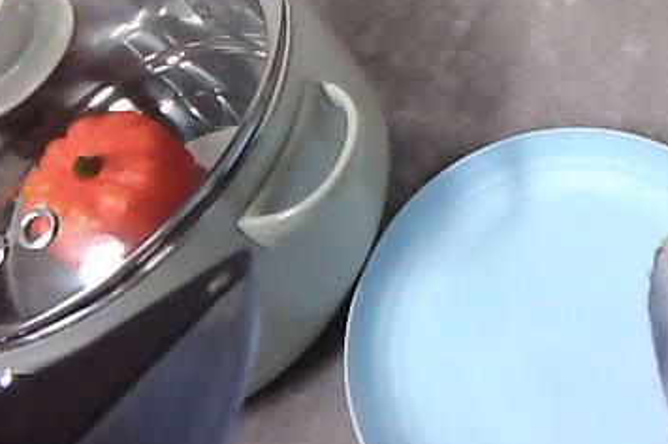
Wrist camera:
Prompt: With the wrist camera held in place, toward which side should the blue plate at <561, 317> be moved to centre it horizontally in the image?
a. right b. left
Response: b.

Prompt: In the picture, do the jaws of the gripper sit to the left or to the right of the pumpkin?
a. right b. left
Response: a.

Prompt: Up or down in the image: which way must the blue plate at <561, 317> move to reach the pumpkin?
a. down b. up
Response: b.

